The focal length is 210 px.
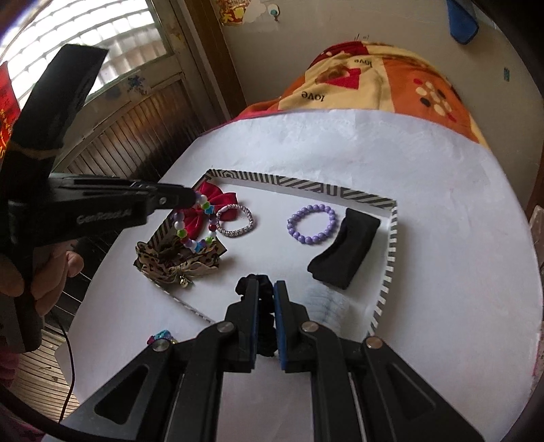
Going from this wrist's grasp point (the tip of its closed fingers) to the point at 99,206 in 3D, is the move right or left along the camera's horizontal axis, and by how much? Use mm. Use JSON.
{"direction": "left", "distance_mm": 75}

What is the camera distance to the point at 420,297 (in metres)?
0.19

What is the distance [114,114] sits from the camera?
367 millimetres

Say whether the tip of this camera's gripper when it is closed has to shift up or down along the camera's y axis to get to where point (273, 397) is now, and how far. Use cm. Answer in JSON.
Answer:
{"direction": "down", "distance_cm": 13.8}

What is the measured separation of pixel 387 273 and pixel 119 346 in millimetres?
388

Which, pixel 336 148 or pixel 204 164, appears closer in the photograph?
pixel 336 148

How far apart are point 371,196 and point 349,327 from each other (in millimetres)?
170

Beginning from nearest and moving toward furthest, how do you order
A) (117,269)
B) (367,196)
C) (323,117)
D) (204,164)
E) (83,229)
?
(83,229) → (367,196) → (117,269) → (323,117) → (204,164)

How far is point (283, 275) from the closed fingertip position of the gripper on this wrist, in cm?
12.8

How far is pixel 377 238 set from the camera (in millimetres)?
248

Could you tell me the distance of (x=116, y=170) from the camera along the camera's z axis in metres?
0.44

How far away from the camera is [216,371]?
0.05 metres

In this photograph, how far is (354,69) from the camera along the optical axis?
1.301 ft

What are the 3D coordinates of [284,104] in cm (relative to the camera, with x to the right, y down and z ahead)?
(4.9, -29.2, 41.0)

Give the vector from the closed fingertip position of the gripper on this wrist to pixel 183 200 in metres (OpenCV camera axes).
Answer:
(-0.065, -0.062, 0.029)

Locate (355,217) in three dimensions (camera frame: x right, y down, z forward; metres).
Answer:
(0.115, -0.019, 0.242)

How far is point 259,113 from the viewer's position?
1.412 feet

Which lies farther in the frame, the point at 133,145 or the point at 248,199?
the point at 133,145

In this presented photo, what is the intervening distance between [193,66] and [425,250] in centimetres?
81.1

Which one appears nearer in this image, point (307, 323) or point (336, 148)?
point (307, 323)

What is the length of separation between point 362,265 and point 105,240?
0.59 meters

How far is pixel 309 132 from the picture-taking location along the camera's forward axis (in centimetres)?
36.8

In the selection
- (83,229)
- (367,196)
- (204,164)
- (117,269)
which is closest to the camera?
(83,229)

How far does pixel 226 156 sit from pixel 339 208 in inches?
10.93

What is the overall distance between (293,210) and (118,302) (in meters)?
0.34

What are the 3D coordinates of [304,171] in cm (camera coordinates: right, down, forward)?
(7.4, -10.8, 35.7)

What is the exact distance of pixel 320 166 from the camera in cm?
34.6
